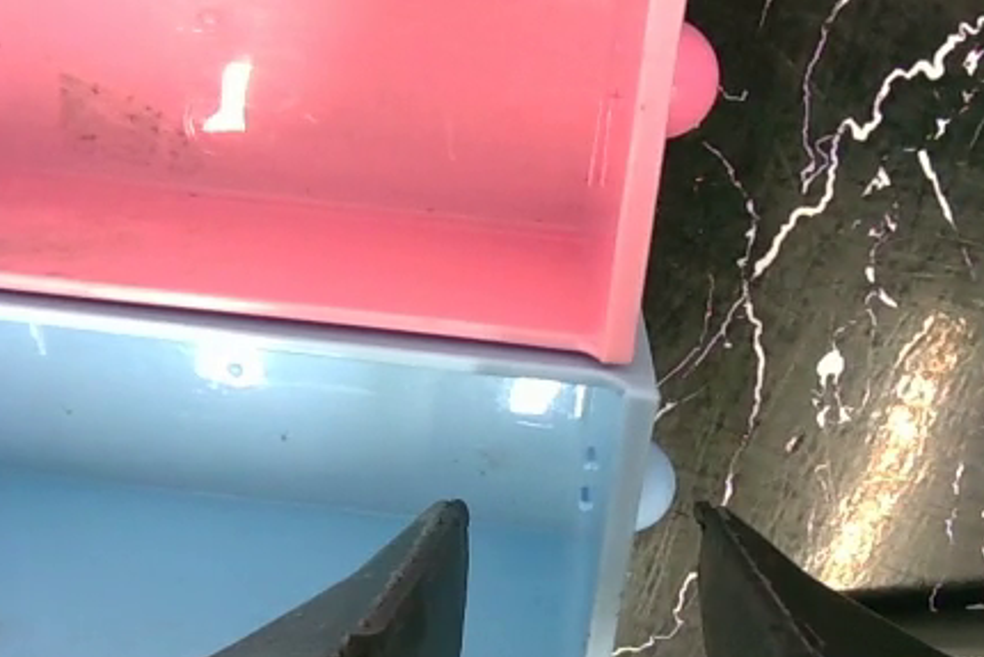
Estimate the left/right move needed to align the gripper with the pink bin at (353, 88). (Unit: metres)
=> 0.045 metres to the left
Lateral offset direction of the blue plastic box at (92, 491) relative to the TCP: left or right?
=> left
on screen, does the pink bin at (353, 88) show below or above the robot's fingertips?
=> above
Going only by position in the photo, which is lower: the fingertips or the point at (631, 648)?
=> the point at (631, 648)
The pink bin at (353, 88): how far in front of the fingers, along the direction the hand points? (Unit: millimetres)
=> about 84 millimetres
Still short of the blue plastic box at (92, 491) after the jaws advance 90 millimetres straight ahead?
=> no
